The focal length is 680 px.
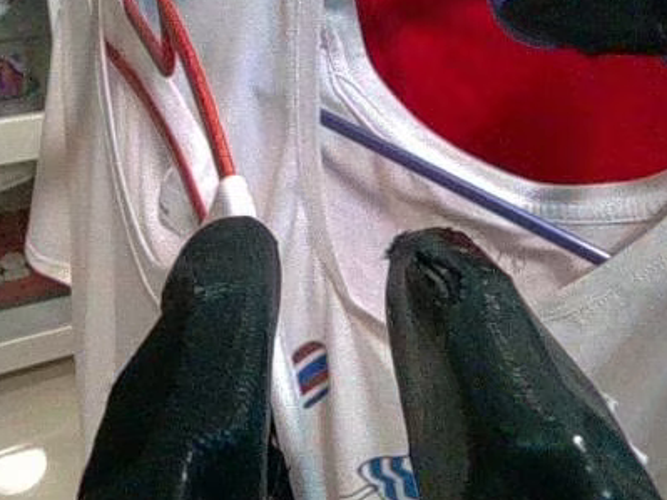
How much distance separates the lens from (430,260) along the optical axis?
3.40 inches

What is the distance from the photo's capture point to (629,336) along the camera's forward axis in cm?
25.7

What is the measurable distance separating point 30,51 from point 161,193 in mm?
679

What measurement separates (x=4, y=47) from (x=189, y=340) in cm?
87.1

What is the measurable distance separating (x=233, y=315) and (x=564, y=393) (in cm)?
3.4

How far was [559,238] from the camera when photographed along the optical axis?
27.1cm

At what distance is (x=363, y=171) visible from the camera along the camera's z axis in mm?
284

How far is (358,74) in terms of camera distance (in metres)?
0.292

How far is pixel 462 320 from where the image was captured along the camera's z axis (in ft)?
0.242

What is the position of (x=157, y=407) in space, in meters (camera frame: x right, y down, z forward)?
(-0.017, 0.015, 0.064)

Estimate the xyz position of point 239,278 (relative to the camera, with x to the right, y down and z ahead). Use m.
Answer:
(-0.011, 0.003, 0.078)

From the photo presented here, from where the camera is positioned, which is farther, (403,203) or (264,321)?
(403,203)

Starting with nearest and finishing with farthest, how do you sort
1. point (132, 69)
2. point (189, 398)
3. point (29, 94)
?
point (189, 398) → point (132, 69) → point (29, 94)

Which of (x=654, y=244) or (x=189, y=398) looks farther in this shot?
(x=654, y=244)

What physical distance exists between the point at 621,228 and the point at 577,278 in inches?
1.01

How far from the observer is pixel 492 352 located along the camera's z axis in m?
0.070

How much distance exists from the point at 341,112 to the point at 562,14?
0.308 ft

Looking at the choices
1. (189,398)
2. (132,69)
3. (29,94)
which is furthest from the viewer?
(29,94)

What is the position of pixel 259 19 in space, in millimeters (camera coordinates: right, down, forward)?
(-30, -93, 266)

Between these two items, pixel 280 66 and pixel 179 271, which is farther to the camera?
pixel 280 66

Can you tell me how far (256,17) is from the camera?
0.267 metres

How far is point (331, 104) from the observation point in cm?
28.4
